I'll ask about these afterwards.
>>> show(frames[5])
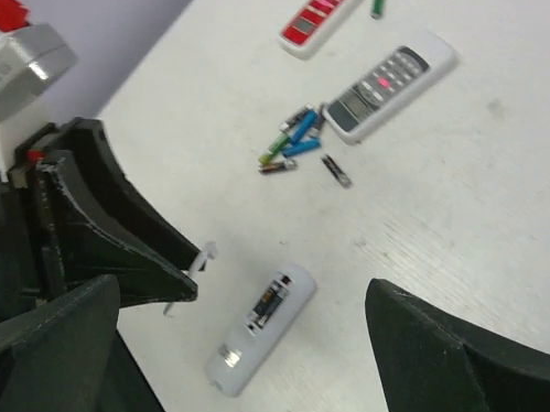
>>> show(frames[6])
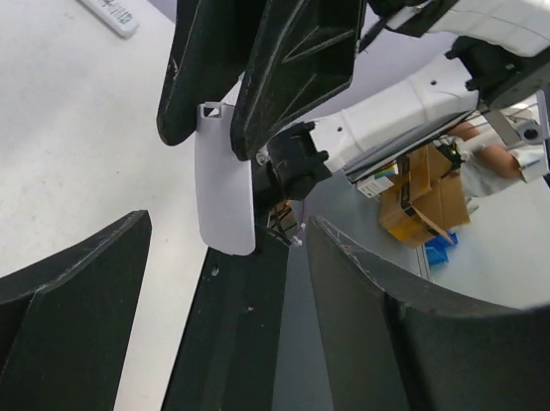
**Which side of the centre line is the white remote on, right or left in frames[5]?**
right

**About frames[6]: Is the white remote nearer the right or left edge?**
left

